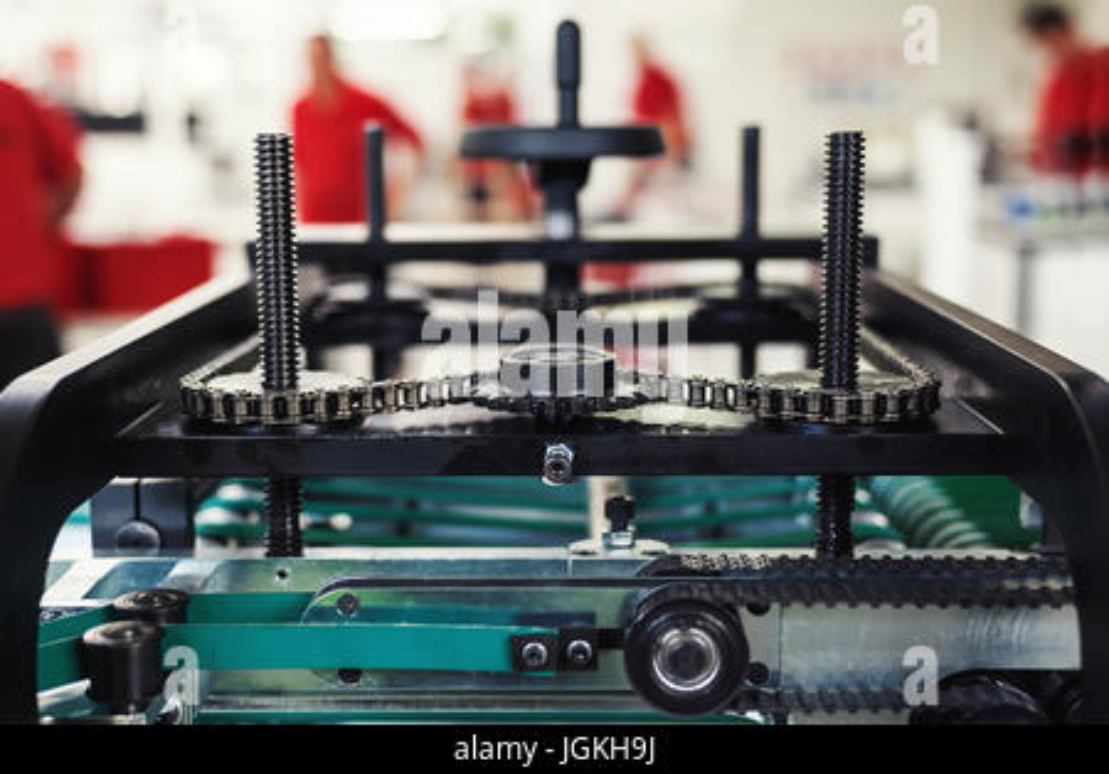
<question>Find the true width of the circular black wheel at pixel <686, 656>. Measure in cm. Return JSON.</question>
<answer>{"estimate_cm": 5.7}</answer>
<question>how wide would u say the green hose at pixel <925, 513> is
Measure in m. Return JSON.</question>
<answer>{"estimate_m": 0.041}</answer>
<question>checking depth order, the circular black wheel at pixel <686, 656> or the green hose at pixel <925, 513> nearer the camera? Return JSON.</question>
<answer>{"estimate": "circular black wheel"}</answer>
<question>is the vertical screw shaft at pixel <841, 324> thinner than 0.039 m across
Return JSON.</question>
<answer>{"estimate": true}</answer>
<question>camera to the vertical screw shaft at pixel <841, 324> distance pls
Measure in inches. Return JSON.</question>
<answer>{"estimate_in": 41.3}</answer>
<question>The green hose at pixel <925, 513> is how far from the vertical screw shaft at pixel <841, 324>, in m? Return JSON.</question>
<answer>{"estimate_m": 0.275}</answer>
